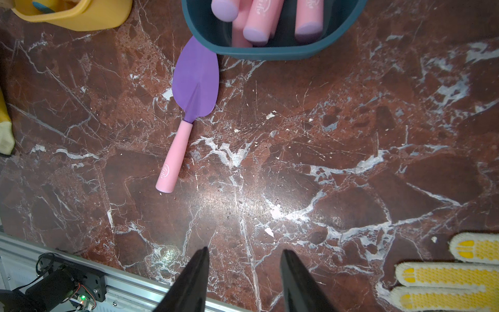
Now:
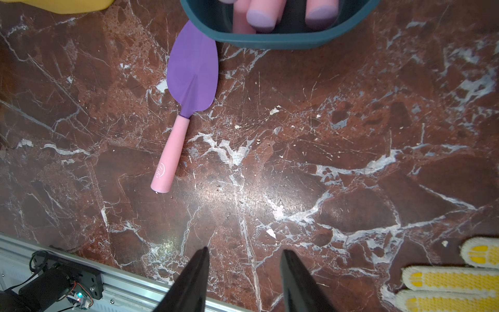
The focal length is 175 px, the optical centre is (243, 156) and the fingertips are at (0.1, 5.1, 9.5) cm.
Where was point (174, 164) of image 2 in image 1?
[177, 166]
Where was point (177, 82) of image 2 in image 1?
[181, 90]
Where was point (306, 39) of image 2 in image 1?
[297, 51]
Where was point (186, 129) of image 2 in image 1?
[189, 133]
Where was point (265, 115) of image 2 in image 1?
[262, 120]
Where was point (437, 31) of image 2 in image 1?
[414, 43]
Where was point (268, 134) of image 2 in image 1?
[265, 137]
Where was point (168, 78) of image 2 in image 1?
[173, 87]
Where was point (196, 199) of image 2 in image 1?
[198, 200]
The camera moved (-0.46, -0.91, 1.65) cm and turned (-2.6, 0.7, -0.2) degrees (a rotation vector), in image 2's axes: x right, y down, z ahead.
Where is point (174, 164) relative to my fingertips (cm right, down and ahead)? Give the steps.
Match in image 1: (177, 166)
Lens distortion: small
Corrected for the turn = (177, 166) rotated by (2.6, -0.7, 0.2) degrees = (175, 158)
Disparity in y = 158 - 164 = -6 px, too small to triangulate
Estimated depth ≈ 23.9 cm
Right of the camera = (x - centre x) * depth / focal length = (174 - 243) * 23.9 / 175 = -9.4 cm
Down from the camera = (y - centre y) * depth / focal length = (164 - 156) * 23.9 / 175 = 1.1 cm
Offset = (right, down, depth) - fingertips = (-9.4, 1.1, 23.9) - (0.1, 5.1, 9.5) = (-9.5, -4.0, 14.4) cm
If I closed now, would that point be between the fingertips? no
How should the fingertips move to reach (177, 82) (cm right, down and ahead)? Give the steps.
Match in image 1: (181, 90)
Lens distortion: small
Corrected for the turn = (181, 90) rotated by (2.6, -0.7, 0.2) degrees = (178, 80)
Disparity in y = 80 - 82 = -2 px, too small to triangulate
Estimated depth ≈ 23.1 cm
Right of the camera ≈ -8.8 cm
Down from the camera ≈ -9.2 cm
Offset = (right, down, depth) - fingertips = (-8.8, -9.2, 23.1) - (0.1, 5.1, 9.5) = (-8.9, -14.3, 13.6) cm
If I closed now, would that point be between the fingertips? no
